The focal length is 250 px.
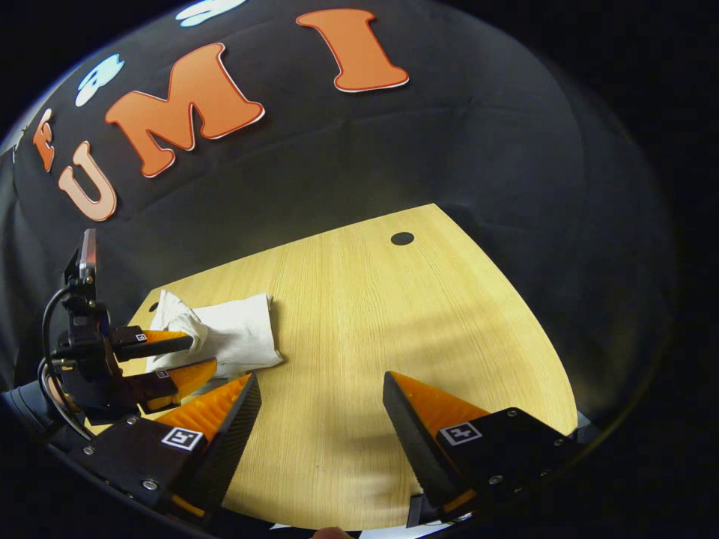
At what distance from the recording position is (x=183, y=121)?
0.32 m

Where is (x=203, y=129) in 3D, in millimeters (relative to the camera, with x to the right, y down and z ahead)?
(-320, -361, 356)

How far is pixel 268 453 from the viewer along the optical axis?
218mm

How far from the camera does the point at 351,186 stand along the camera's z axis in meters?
0.57

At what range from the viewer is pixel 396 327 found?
361mm

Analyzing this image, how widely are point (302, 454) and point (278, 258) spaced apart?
54.8 centimetres

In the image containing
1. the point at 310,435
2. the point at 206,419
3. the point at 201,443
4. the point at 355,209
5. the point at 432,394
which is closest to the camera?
the point at 201,443

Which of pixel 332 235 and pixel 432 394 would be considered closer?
pixel 432 394

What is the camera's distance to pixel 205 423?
0.07m

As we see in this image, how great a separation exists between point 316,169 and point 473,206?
422 mm

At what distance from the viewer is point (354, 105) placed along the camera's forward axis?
1.301 ft

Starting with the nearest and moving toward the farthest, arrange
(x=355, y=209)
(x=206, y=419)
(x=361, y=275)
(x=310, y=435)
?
(x=206, y=419), (x=310, y=435), (x=361, y=275), (x=355, y=209)

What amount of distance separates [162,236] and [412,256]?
74.2 cm

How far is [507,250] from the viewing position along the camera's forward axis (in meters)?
0.56

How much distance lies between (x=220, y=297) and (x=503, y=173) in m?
0.82

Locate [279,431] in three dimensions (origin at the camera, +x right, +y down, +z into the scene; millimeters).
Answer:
(-98, 258, 249)

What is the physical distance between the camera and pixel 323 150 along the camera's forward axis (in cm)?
47.8

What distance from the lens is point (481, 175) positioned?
509mm

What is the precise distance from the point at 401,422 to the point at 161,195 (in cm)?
73.6

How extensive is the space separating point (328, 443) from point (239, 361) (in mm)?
208

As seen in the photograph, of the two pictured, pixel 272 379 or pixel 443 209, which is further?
pixel 443 209

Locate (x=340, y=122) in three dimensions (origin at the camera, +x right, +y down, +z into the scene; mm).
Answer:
(-24, -358, 426)

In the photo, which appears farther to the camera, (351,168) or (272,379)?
(351,168)
